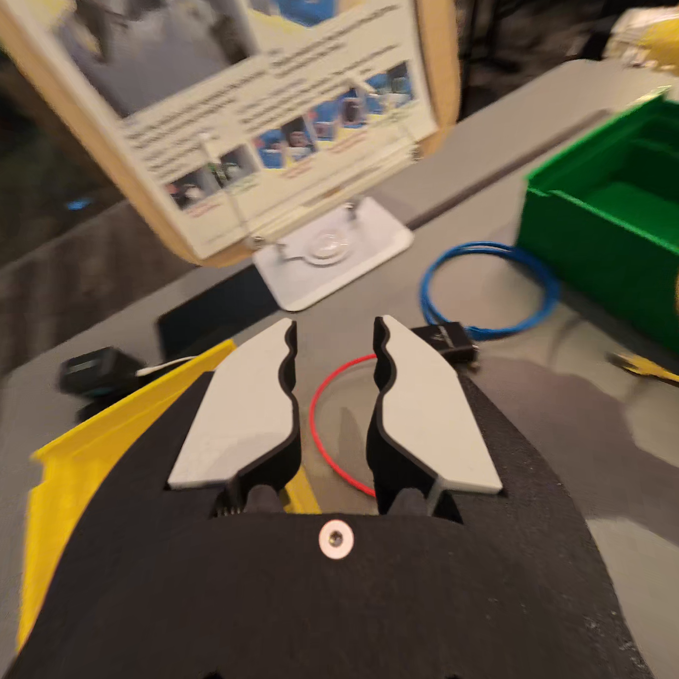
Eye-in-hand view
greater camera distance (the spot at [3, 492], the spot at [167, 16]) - the spot at [3, 492]
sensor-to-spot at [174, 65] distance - 8 inches
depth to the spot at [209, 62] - 9 inches
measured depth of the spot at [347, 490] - 11 inches
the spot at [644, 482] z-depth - 10 inches
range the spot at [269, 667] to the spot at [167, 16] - 13 inches
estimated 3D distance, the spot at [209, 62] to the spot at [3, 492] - 22 inches
